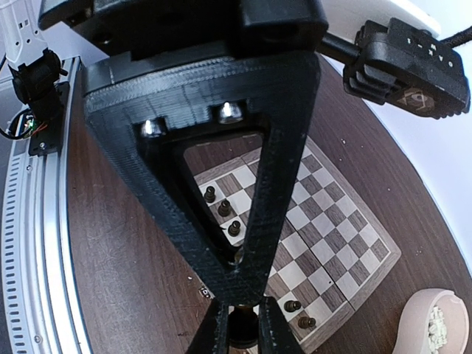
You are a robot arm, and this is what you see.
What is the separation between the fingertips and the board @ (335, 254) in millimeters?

276 mm.

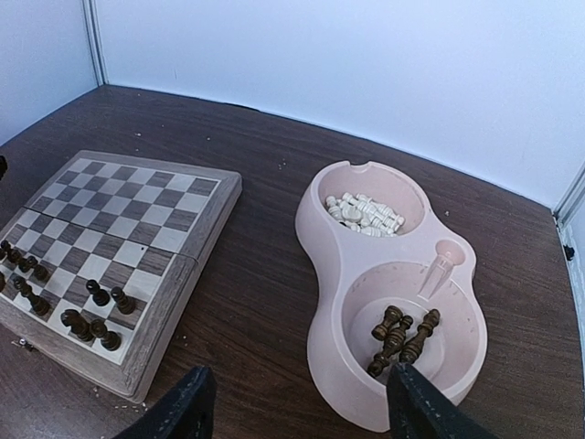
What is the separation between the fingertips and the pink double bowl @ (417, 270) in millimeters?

209 mm.

